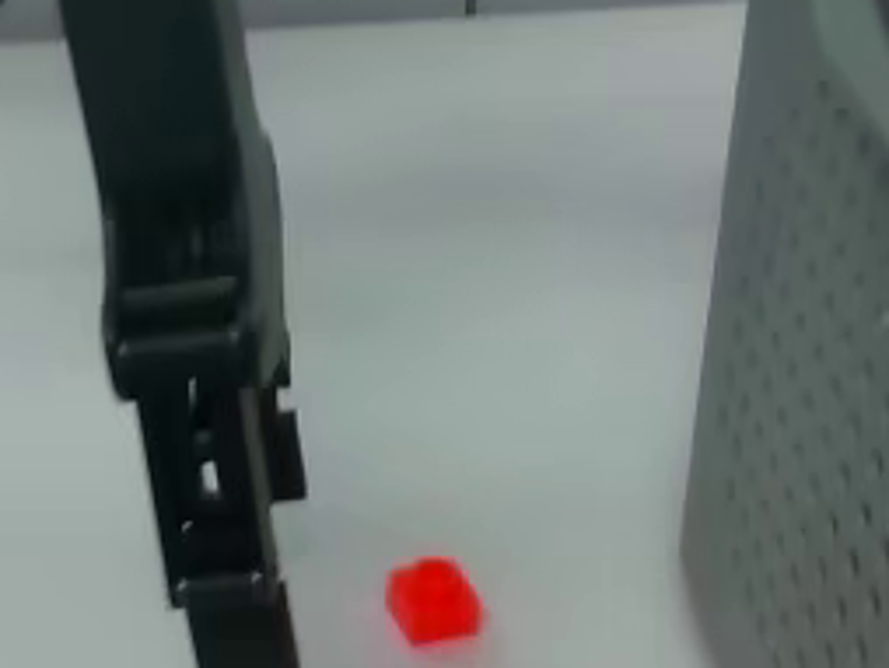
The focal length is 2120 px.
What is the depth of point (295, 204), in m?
0.597
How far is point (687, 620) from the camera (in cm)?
45.2
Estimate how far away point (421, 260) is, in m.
0.572
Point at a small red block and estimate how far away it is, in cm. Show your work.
Position in the image: (432, 596)
Opposite edges: (414, 565), (454, 643)
Size in pixels = √((454 - 414)² + (643 - 565)²) = 88 px
Physical size ≈ 1.8 cm
Depth = focal length × physical size / size in pixels = 2120 × 1.8 / 88 = 43.4 cm
